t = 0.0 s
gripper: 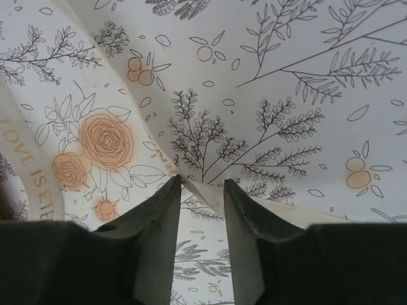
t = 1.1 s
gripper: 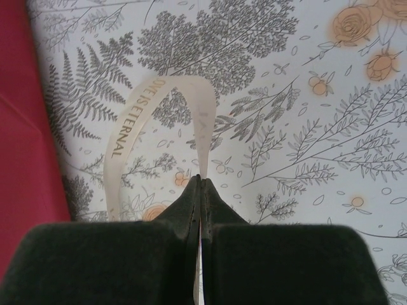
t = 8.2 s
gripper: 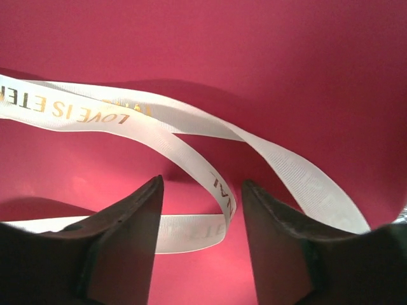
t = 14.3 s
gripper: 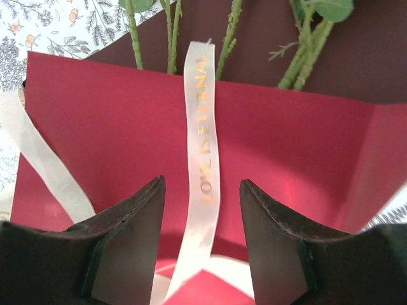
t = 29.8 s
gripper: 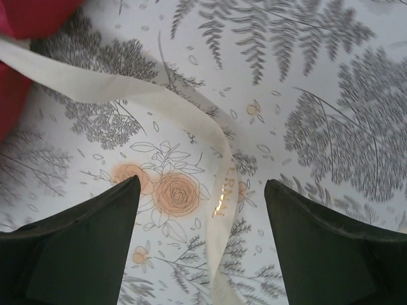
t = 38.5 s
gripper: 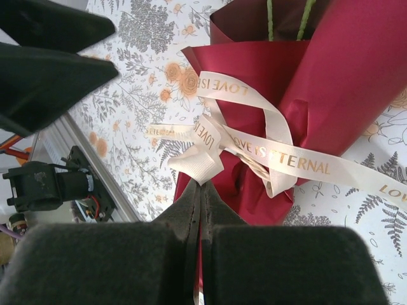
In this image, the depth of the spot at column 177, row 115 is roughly 39.6 centimetres.
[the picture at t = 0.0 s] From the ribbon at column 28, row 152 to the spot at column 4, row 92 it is 4.3 centimetres.
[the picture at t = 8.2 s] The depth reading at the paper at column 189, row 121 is 13.9 centimetres.
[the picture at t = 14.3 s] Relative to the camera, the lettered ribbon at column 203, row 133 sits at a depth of 18.3 centimetres.
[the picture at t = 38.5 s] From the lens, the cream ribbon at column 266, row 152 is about 22.5 centimetres away.
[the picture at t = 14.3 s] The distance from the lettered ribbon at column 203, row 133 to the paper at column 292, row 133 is 6.2 centimetres.
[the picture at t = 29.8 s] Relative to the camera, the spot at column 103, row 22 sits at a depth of 19.1 centimetres.
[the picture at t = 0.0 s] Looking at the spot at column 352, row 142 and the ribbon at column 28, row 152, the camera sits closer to the spot at column 352, row 142.
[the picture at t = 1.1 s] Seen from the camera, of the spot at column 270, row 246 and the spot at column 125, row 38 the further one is the spot at column 125, row 38.
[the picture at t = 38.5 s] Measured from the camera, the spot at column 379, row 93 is 19.1 centimetres away.
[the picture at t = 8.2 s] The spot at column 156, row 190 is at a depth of 12.7 centimetres.
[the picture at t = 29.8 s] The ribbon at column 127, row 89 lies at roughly 17.2 centimetres from the camera.
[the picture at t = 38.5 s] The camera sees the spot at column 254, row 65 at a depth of 23.5 centimetres.
